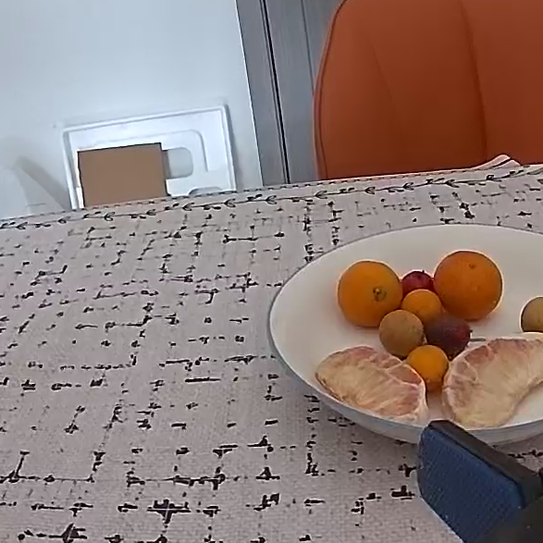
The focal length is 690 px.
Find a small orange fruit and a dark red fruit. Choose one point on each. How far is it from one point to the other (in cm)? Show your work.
Small orange fruit: pixel (370, 292), depth ≈ 37.7 cm
Dark red fruit: pixel (452, 334), depth ≈ 34.5 cm
Gap across the image ≈ 4.3 cm
Depth gap = 37.7 - 34.5 = 3.2 cm
Total distance = √(gap across the image² + depth gap²) = √(4.3² + 3.2²) = 5.4 cm
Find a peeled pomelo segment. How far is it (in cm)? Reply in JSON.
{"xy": [499, 372], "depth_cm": 30.8}
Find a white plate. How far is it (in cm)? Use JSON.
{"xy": [309, 326], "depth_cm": 37.7}
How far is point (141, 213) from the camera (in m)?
0.640
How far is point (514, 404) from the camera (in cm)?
29.8
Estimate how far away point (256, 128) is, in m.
1.799
